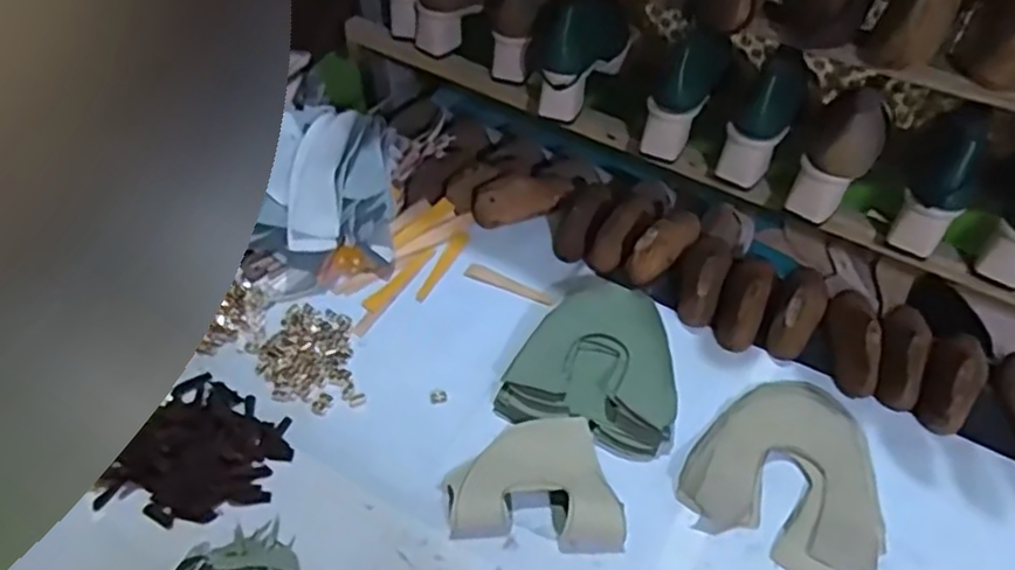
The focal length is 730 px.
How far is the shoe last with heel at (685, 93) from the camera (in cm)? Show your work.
Edges: (713, 32), (646, 155)
Real size ≈ 16.0 cm
Size in the image = √((713 - 646)² + (155 - 32)²) = 140 px
Depth = focal length · real size / size in the image = 730 · 16.0 / 140 = 83.4 cm
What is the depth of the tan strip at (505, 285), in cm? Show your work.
Edges: (467, 268), (556, 300)
Real size ≈ 11.1 cm
Size in the image = √((556 - 467)² + (300 - 268)²) = 95 px
Depth = focal length · real size / size in the image = 730 · 11.1 / 95 = 85.3 cm
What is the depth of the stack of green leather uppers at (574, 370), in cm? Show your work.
Edges: (502, 374), (673, 428)
Real size ≈ 18.7 cm
Size in the image = √((673 - 502)² + (428 - 374)²) = 179 px
Depth = focal length · real size / size in the image = 730 · 18.7 / 179 = 76.3 cm
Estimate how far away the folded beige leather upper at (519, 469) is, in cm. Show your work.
Edges: (447, 514), (625, 514)
Real size ≈ 16.4 cm
Size in the image = 625 - 447 = 178 px
Depth = focal length · real size / size in the image = 730 · 16.4 / 178 = 67.3 cm
